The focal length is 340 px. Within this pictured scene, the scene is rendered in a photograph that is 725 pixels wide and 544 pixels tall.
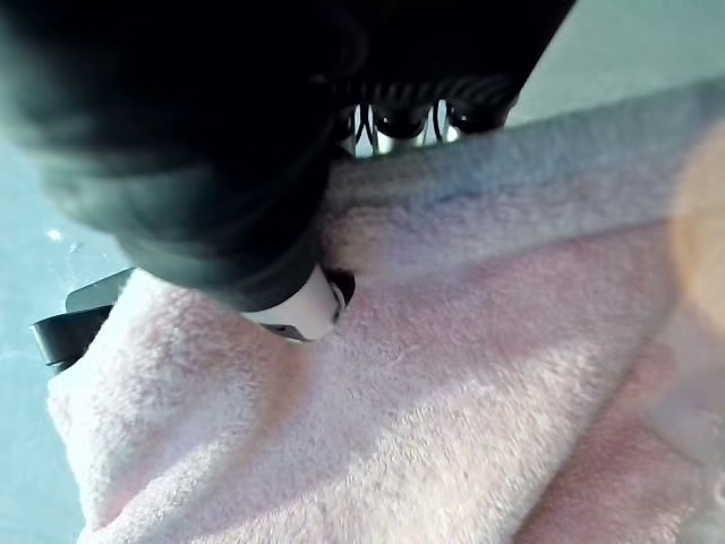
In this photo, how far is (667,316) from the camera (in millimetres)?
157

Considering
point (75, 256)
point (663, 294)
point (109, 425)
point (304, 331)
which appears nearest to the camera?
point (304, 331)

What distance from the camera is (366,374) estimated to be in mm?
139

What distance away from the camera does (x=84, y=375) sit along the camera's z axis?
13.3 centimetres

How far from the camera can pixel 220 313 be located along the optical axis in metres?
0.12

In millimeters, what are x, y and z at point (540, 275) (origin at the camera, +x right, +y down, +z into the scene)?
(78, -4, 141)

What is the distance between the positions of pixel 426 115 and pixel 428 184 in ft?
0.07

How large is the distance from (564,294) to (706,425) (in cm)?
9.9

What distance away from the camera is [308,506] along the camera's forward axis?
141mm

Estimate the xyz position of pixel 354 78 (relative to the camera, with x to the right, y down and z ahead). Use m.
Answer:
(0.000, -0.039, 0.064)

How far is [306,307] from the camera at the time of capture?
9.9 cm

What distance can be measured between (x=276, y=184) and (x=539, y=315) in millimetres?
124

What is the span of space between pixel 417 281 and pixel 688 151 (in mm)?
118

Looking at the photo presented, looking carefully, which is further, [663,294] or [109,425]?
[663,294]

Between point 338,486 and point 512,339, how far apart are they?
0.310 feet

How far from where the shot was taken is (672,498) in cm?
14.5

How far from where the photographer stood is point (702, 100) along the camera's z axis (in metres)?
0.14

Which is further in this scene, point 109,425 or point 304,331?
point 109,425

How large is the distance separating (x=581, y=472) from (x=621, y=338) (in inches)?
2.36

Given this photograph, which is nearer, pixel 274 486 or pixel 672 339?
pixel 274 486

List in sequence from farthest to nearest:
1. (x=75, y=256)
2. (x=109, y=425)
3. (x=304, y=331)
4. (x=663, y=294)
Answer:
1. (x=75, y=256)
2. (x=663, y=294)
3. (x=109, y=425)
4. (x=304, y=331)

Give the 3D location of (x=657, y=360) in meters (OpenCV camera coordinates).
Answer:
(0.145, 0.036, 0.161)

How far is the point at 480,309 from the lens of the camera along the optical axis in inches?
5.53
